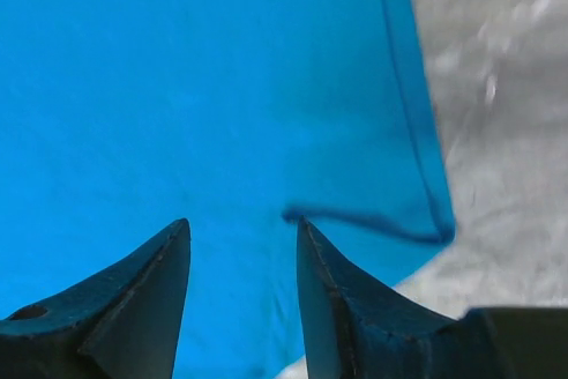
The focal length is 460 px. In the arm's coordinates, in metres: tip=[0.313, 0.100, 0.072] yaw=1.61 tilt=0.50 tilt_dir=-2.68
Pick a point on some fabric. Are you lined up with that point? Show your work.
Fabric: pixel (105, 71)
Spot straight below the gripper: (276, 161)
Offset right in the image ≈ -0.079 m
Offset up in the image ≈ 0.037 m
Image right, in the arm's axes = (cos(yaw), sin(yaw)) = (cos(1.61), sin(1.61)) = (-0.039, 0.999)
Image up, in the arm's axes = (-sin(yaw), cos(yaw)) = (-0.999, -0.039)
Move = offset right * image right + offset up * image up = -0.079 * (-0.039, 0.999) + 0.037 * (-0.999, -0.039) = (-0.034, -0.080) m
Goal = tip + move = (0.313, 0.100) + (-0.034, -0.080) = (0.279, 0.020) m
Distance to move = sqrt((-0.034)^2 + (-0.080)^2) = 0.087 m
Lined up (within 0.02 m)? 0.087 >= 0.02, so no
